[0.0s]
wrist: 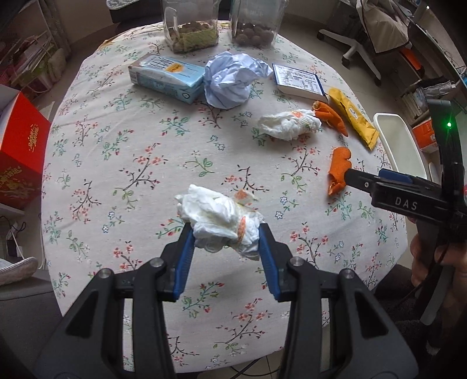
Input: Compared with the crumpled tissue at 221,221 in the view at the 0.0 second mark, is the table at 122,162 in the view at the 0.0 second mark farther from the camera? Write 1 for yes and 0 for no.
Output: 1
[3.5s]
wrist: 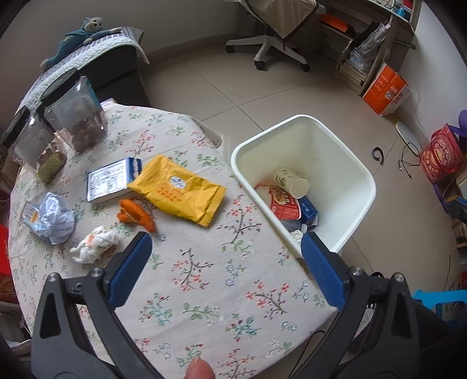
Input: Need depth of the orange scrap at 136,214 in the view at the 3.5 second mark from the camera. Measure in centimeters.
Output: Somewhere near 21.6 centimeters.
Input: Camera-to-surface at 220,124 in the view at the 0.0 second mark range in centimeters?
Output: 22.2 centimeters or so.
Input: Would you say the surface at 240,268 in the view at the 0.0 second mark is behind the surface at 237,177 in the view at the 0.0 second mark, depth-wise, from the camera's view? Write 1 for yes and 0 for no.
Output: 0
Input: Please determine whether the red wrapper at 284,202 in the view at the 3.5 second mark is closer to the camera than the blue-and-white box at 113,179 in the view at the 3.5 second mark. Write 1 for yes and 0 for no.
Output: 0
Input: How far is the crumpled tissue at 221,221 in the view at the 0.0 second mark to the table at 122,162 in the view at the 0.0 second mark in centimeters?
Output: The distance is about 15.9 centimeters.
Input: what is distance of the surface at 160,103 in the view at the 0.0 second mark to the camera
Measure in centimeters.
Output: I'd estimate 22.3 centimeters.
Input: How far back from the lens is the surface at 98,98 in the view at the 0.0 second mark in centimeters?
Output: The depth is 22.1 centimeters.
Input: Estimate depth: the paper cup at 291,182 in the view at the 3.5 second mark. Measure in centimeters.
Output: Somewhere near 40.2 centimeters.
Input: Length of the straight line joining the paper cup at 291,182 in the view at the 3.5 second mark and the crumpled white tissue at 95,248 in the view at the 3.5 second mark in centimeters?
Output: 40.8 centimeters or so.
